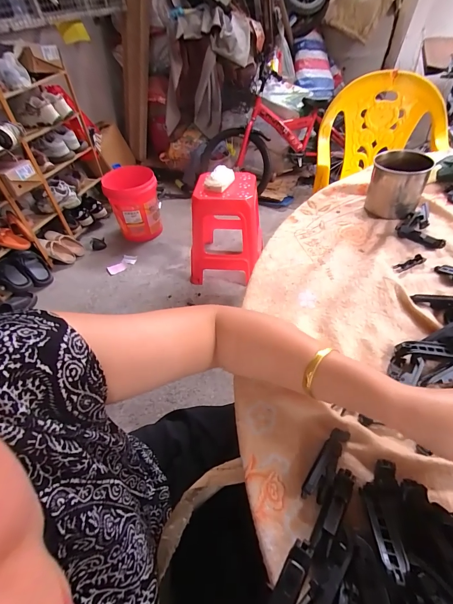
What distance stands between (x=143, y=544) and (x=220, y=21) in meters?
2.25

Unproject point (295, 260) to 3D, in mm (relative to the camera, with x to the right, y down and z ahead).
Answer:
(114, -68, 496)

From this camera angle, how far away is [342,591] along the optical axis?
0.738 ft

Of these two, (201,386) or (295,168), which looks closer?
(201,386)

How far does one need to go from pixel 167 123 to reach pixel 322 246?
191.5cm

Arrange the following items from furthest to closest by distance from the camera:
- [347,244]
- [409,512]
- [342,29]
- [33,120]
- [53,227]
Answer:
1. [342,29]
2. [53,227]
3. [33,120]
4. [347,244]
5. [409,512]

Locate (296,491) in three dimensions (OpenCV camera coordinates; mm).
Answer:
(67, 180, 284)

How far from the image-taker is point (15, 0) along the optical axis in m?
1.02

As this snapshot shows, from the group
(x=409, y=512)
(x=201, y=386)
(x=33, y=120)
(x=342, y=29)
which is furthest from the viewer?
(x=342, y=29)

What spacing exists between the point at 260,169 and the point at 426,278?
5.941ft

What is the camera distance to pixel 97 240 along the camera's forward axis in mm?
1671

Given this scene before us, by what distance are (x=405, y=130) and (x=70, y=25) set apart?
1.53 meters

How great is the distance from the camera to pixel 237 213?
49.40 inches

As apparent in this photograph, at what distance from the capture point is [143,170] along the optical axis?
161.7cm

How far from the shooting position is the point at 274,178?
6.958ft

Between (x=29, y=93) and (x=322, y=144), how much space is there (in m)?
1.27

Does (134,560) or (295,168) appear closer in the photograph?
(134,560)

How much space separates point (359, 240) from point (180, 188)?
183.2 centimetres

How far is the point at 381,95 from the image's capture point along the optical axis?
131.1 centimetres

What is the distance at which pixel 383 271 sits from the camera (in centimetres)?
44.9

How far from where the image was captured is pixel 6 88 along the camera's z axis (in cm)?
116.9

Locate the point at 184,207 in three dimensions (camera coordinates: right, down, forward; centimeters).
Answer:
(-29.2, -65.9, 208.4)

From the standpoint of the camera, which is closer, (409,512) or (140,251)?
(409,512)
